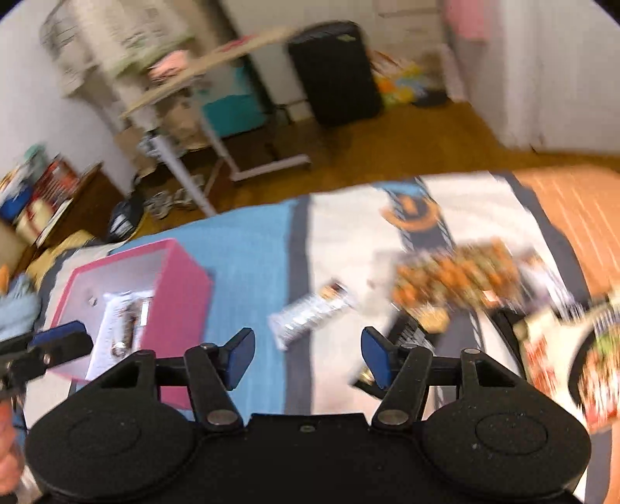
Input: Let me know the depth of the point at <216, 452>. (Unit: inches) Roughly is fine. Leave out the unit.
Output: 2
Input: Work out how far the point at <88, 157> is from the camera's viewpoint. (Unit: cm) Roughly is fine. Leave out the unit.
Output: 124
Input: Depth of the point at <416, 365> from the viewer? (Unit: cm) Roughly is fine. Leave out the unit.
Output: 8
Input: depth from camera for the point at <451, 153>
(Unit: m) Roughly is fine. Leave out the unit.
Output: 0.99
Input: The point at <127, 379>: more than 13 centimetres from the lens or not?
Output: No.
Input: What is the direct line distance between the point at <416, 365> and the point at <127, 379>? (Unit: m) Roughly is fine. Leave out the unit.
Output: 0.09
